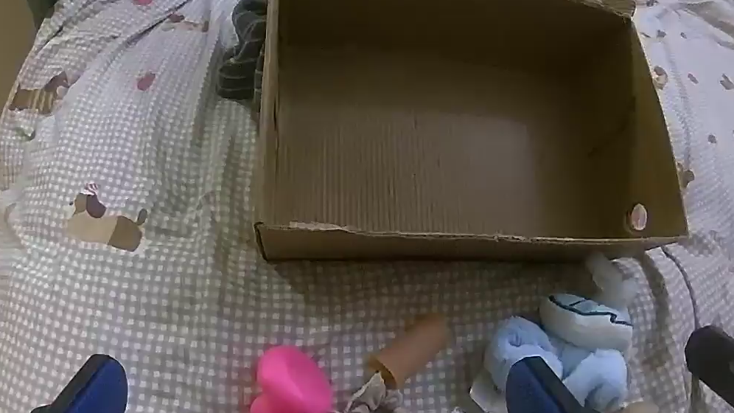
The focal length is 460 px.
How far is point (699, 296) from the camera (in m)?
0.27
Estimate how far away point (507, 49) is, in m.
0.34
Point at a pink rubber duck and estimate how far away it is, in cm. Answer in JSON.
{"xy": [289, 394], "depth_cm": 21.1}
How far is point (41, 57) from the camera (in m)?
0.42
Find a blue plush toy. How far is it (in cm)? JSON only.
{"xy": [580, 335], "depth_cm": 22.4}
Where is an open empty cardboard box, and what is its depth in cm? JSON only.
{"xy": [455, 107], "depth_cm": 35.2}
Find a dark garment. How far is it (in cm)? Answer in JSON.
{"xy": [248, 48], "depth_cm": 36.3}
